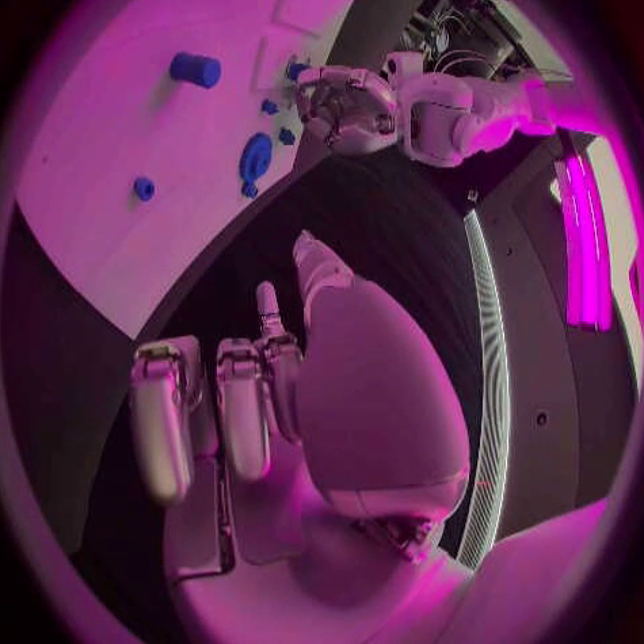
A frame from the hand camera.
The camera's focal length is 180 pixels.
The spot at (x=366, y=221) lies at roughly 98.1 cm from the camera.
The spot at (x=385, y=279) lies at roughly 92.7 cm from the camera.
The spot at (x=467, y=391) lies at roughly 101.3 cm from the camera.
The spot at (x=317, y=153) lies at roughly 43.9 cm from the camera.
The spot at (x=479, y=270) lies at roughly 146.5 cm from the camera.
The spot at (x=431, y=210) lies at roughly 142.0 cm from the camera.
